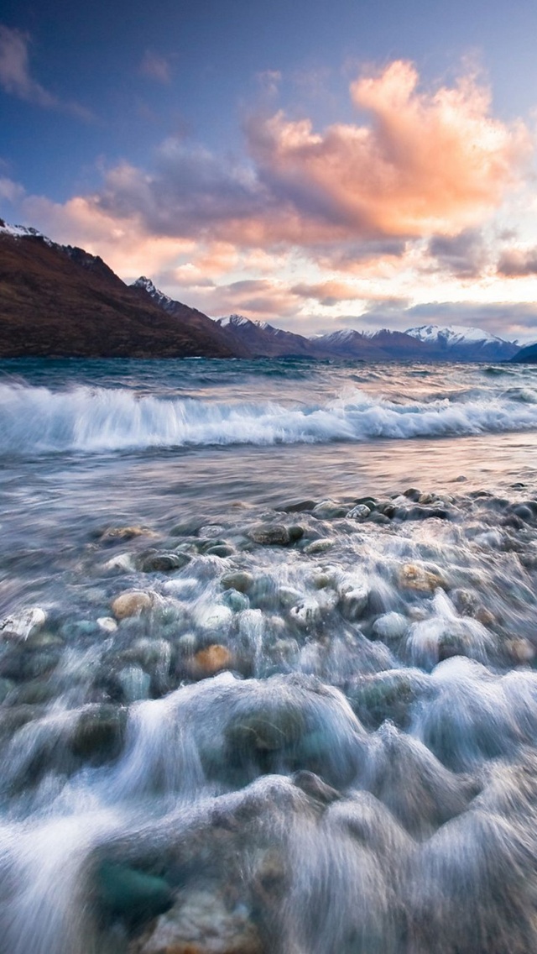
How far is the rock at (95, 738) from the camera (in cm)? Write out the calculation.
Edge pixels: (98, 705), (98, 763)
True span ≈ 22.2 cm
Span in the image = 763 − 705 = 58 px
Focal length ≈ 470 px
Distance = focal length × true span / span in the image = 470 × 22.2 / 58 = 179.9 cm
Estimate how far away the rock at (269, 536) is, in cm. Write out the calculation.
Edge pixels: (248, 534), (289, 534)
True span ≈ 32.2 cm
Span in the image = 289 − 248 = 41 px
Distance = focal length × true span / span in the image = 470 × 32.2 / 41 = 369.1 cm
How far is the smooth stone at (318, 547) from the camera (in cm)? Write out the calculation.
Edge pixels: (303, 551), (334, 541)
True span ≈ 23.6 cm
Span in the image = √((334 − 303)² + (551 − 541)²) = 33 px
Distance = focal length × true span / span in the image = 470 × 23.6 / 33 = 336.1 cm
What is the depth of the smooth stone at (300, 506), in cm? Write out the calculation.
Edge pixels: (279, 509), (316, 504)
True span ≈ 36.1 cm
Span in the image = √((316 − 279)² + (509 − 504)²) = 37 px
Distance = focal length × true span / span in the image = 470 × 36.1 / 37 = 458.6 cm
